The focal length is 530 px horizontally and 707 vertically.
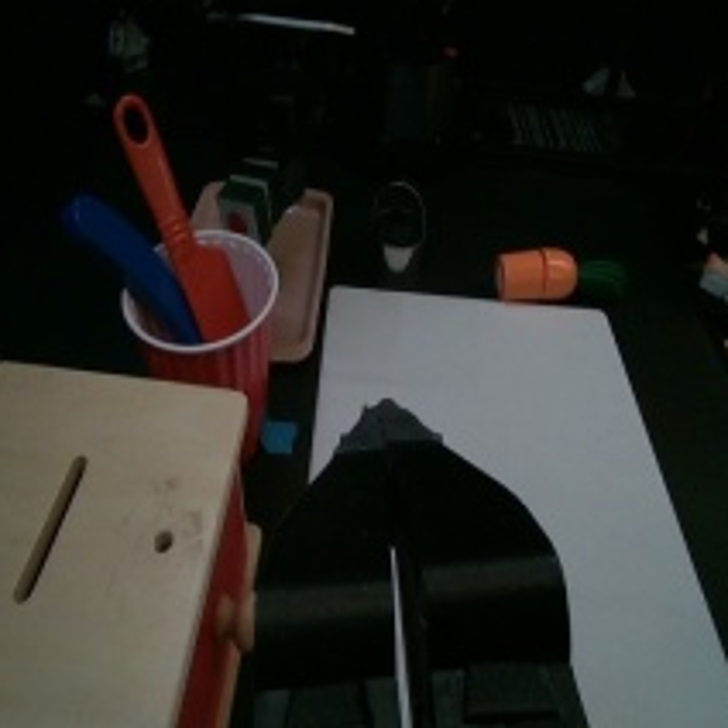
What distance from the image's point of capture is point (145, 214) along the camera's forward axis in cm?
61.7

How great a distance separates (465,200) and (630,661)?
17.18 inches

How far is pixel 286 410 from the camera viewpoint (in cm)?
46.4

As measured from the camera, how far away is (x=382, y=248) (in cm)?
55.9

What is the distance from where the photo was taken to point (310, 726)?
0.239ft

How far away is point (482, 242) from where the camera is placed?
61.8 centimetres

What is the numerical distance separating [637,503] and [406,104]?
0.436 meters

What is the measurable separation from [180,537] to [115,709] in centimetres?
5.6

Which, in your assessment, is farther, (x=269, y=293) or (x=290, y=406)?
(x=290, y=406)

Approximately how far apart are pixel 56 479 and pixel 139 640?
0.252 feet

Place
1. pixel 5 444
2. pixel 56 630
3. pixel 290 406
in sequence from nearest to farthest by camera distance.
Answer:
pixel 56 630, pixel 5 444, pixel 290 406

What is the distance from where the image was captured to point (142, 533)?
234mm

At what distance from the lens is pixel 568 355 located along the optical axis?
1.698ft

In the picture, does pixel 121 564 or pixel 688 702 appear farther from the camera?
pixel 688 702

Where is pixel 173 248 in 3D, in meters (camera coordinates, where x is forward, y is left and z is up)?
(0.363, 0.131, 0.059)

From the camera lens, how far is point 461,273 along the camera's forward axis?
583 millimetres

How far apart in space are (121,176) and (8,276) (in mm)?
169

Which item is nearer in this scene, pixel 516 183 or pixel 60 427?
pixel 60 427

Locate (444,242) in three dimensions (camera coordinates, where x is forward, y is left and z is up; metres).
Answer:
(0.614, -0.094, 0.106)

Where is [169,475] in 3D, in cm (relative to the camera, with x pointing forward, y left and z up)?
(25.2, 9.2, -4.0)

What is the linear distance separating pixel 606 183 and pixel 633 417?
0.327m

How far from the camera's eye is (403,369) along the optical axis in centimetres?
49.8

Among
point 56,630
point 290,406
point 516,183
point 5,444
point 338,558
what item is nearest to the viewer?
point 338,558
